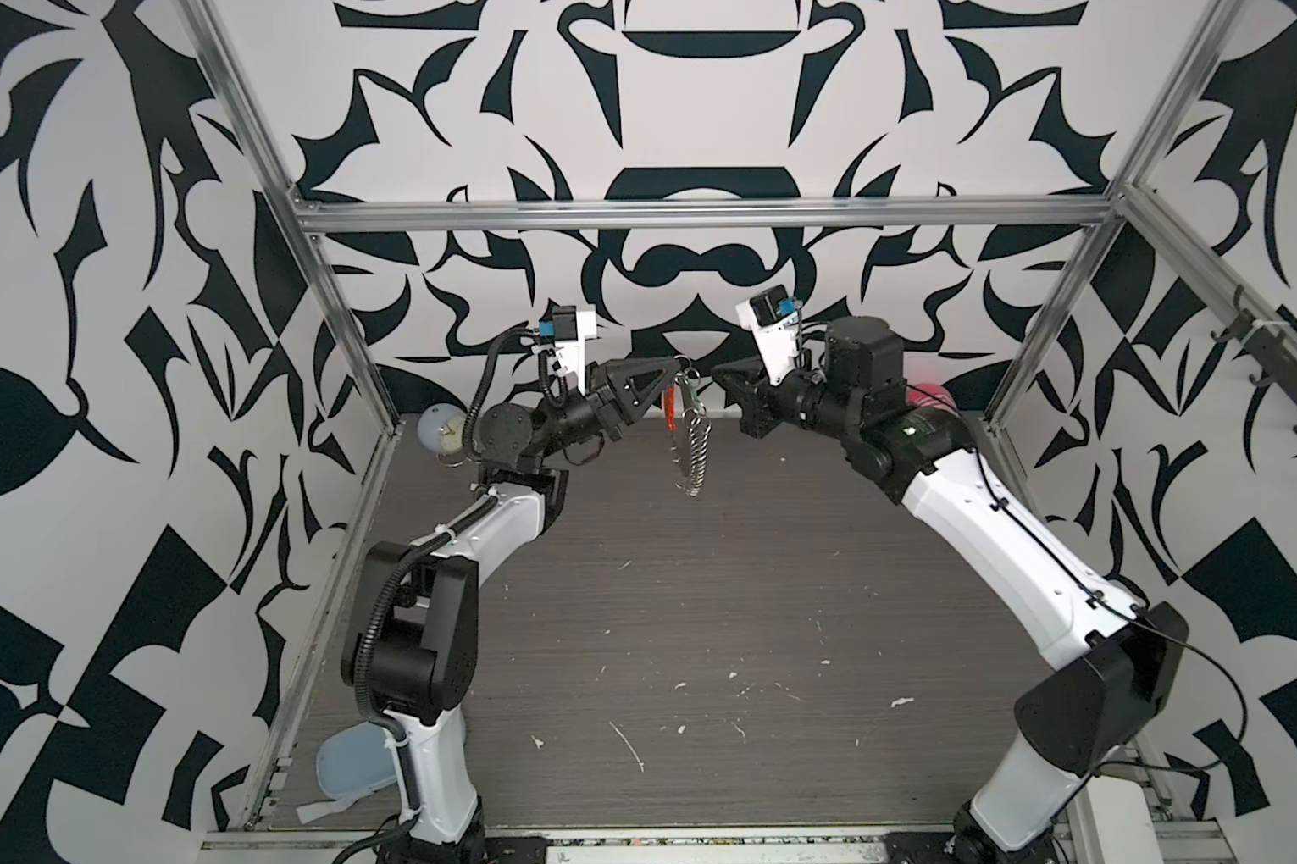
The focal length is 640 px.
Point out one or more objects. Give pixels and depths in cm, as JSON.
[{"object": "aluminium frame", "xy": [310, 218], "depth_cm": 95.6}]
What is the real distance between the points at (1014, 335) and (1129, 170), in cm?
30.8
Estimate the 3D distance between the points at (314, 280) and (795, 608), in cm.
91.6
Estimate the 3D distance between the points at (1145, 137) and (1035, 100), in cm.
16.8
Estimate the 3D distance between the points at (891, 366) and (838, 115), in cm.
49.8
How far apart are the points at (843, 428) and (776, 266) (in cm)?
55.9
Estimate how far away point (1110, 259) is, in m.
1.00
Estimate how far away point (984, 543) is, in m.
0.51
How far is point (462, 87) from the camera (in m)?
0.84
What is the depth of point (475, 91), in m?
0.84
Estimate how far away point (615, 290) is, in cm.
108.2
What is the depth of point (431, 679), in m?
0.51
